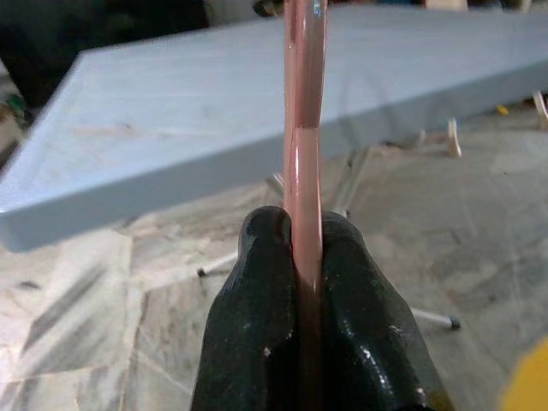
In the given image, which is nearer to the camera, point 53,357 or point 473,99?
point 473,99

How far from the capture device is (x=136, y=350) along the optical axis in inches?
41.68

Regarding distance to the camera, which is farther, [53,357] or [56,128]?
[53,357]

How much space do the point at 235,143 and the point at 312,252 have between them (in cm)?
26.4

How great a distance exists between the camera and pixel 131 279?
4.318 feet

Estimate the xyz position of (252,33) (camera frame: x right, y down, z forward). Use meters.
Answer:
(-0.055, -0.416, 0.834)

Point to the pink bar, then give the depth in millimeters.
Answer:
[304,170], 82 millimeters

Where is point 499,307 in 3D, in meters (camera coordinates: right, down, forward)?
(0.647, 0.293, 0.991)

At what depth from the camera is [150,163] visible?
315 millimetres

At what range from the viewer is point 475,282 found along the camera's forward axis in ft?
3.53

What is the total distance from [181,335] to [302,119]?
1.12m

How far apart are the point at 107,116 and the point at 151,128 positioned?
10.8 cm

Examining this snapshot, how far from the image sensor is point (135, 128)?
0.40 meters

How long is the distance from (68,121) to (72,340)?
939 millimetres

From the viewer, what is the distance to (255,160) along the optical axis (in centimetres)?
33.1

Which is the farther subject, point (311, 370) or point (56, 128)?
point (56, 128)

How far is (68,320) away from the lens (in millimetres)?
1195

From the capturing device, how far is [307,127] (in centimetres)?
8.7
